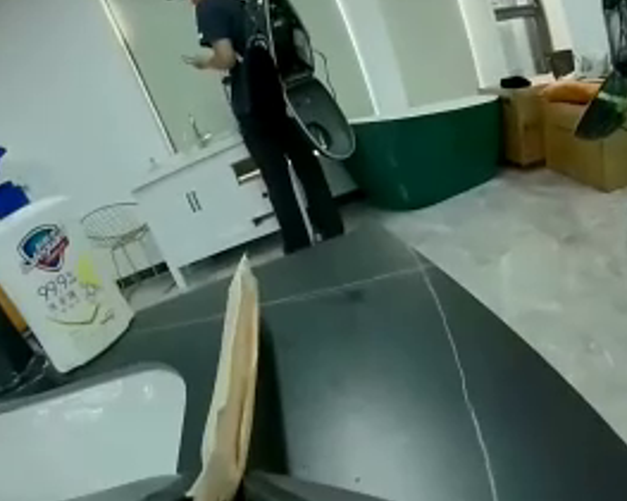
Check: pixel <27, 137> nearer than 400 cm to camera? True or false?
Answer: True.
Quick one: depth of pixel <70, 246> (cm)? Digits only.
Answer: 26.4
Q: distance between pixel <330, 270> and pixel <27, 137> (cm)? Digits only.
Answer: 301.9
